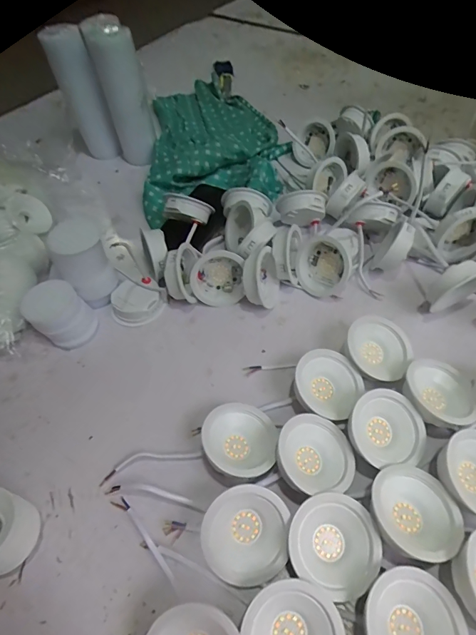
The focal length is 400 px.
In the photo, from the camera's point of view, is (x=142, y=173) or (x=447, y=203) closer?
(x=447, y=203)

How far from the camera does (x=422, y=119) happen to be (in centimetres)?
72.1

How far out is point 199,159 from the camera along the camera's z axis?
0.619 metres

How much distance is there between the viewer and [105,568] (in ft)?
1.106

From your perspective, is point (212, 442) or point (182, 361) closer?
point (212, 442)

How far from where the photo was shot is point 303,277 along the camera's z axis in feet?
1.669

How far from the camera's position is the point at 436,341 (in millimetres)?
458

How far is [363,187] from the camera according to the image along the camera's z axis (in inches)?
21.67

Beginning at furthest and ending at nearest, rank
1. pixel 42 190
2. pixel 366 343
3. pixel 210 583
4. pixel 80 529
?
pixel 42 190 > pixel 366 343 > pixel 80 529 > pixel 210 583

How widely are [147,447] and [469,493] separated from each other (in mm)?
290

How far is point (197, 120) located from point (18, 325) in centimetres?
52.3

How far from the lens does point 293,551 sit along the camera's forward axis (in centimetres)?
30.8

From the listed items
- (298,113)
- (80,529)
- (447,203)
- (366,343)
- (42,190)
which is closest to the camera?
(80,529)

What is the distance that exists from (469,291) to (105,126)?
62.3 cm

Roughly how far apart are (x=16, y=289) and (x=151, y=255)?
16.2cm

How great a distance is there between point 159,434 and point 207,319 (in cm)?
15.4

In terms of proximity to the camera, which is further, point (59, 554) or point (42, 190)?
point (42, 190)

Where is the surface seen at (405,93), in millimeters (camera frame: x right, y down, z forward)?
(328, -441, 782)

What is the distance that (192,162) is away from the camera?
617 mm

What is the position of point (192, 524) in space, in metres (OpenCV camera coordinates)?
(-0.040, 0.183, 0.352)

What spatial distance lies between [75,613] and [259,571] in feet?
0.498

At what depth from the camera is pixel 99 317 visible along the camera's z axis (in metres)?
0.495

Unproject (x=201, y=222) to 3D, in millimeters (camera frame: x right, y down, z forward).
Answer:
(-51, -131, 548)
